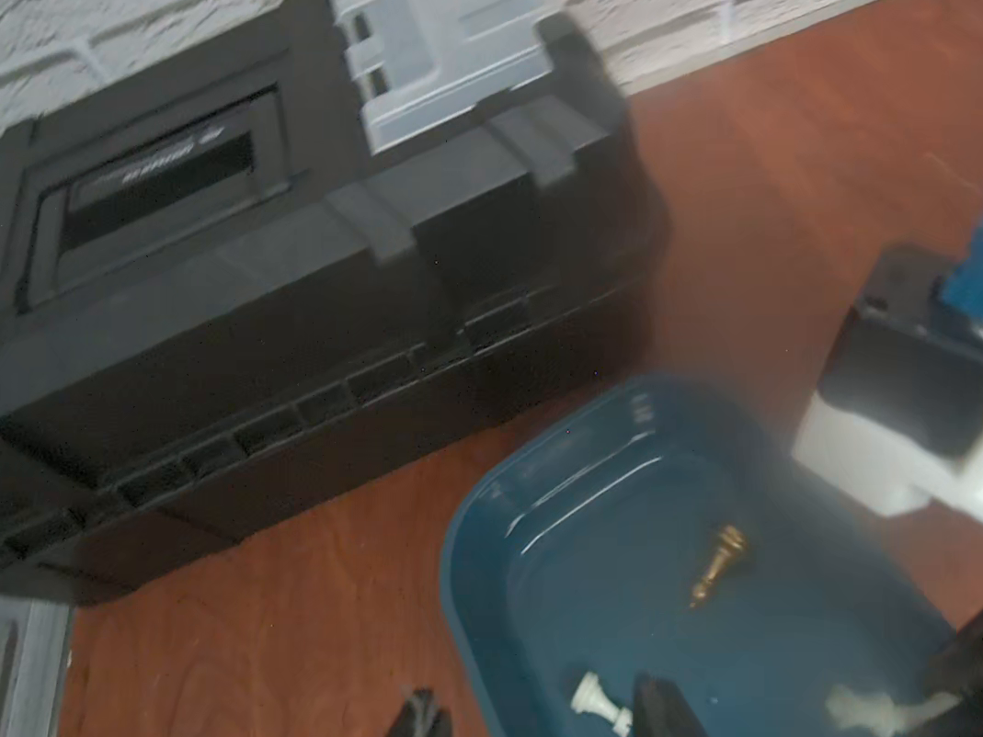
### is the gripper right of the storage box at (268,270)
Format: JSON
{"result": true}

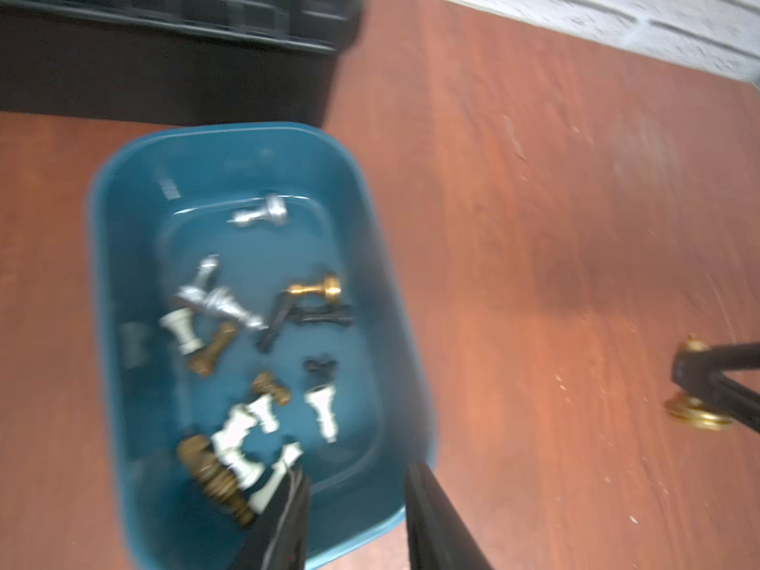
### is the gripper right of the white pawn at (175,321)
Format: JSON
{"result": true}

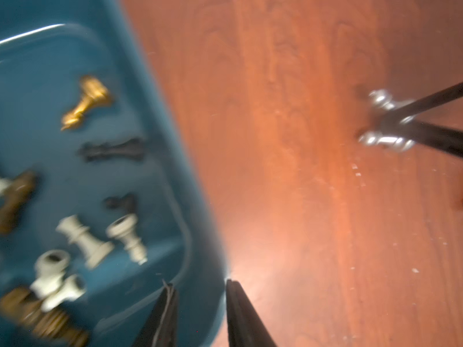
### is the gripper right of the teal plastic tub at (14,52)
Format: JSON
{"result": true}

